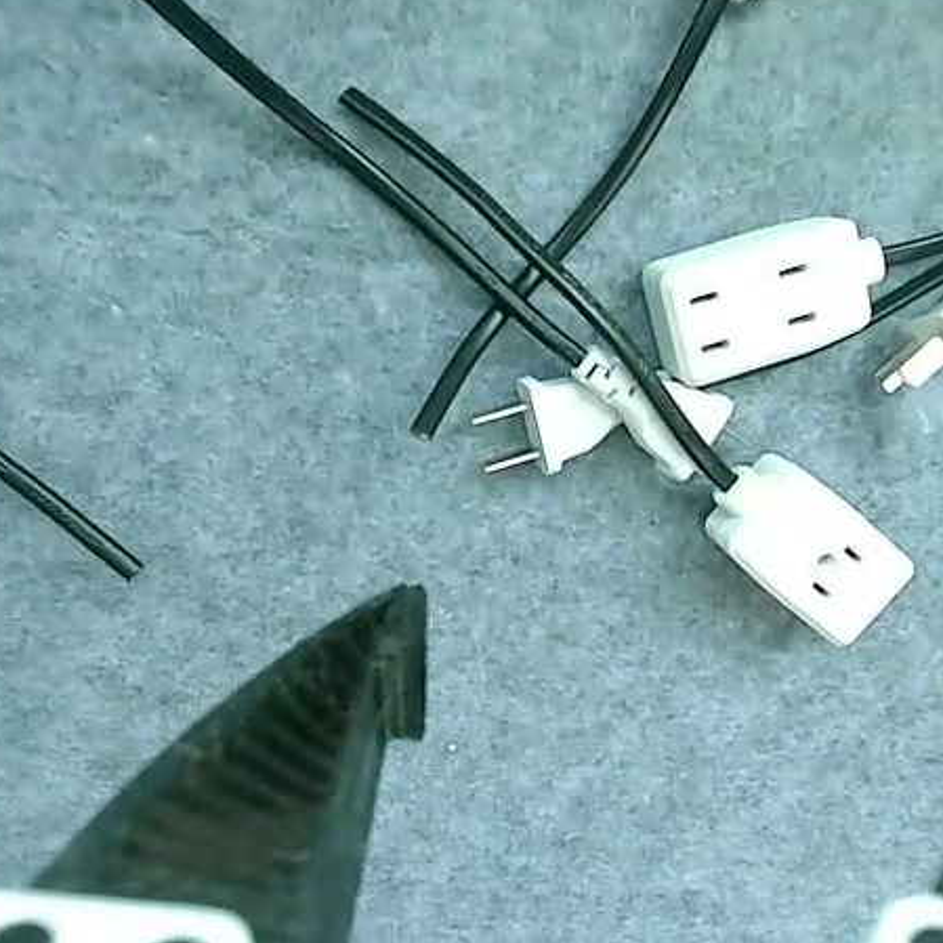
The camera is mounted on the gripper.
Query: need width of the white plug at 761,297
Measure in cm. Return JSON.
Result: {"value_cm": 3}
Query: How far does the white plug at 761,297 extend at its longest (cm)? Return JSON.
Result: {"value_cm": 6}
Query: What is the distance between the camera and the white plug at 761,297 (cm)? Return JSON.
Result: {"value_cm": 22}
